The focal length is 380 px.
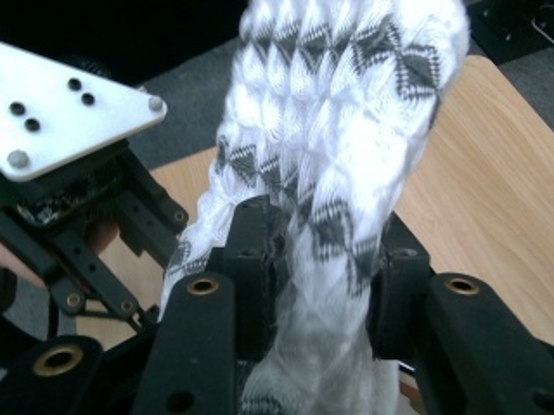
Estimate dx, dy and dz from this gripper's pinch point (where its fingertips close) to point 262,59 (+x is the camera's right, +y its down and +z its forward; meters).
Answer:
(-0.014, -0.051, 0.001)

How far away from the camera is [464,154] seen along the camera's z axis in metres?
0.448

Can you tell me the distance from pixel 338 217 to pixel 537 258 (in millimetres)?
404

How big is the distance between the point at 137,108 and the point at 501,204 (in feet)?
1.333

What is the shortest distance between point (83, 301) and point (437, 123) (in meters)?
0.444

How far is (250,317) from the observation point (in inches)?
3.00

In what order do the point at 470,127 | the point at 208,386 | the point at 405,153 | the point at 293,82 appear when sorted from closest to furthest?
the point at 208,386 < the point at 405,153 < the point at 293,82 < the point at 470,127

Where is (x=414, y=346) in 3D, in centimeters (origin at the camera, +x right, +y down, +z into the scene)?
(2.7, 2.7, 7.3)

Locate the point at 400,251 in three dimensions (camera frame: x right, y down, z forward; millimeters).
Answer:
(25, 9, 77)

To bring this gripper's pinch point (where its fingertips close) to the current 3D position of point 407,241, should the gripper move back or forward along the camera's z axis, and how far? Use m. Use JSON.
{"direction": "back", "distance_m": 0.032}

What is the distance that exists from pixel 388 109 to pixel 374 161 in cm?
1.2

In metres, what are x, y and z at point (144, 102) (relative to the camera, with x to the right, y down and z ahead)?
(-0.052, -0.041, 0.149)

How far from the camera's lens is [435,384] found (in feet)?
0.209

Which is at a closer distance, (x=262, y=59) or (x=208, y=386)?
(x=208, y=386)

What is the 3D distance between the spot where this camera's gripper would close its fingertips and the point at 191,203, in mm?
368

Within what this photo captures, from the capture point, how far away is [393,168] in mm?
76

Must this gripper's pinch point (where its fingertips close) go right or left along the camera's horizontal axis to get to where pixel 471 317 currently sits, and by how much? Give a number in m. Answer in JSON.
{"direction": "right", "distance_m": 0.022}

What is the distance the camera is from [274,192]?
104 mm

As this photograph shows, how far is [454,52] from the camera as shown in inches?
2.99

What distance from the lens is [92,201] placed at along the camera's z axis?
0.180 m

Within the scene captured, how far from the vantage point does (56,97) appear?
5.44 inches

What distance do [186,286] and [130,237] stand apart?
0.153m

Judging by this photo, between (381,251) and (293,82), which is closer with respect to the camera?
(381,251)

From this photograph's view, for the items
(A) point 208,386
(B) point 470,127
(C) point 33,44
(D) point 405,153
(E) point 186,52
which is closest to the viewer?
(A) point 208,386

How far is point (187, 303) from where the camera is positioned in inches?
2.50

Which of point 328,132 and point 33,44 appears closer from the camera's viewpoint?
point 328,132

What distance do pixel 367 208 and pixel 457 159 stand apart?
1.390 ft
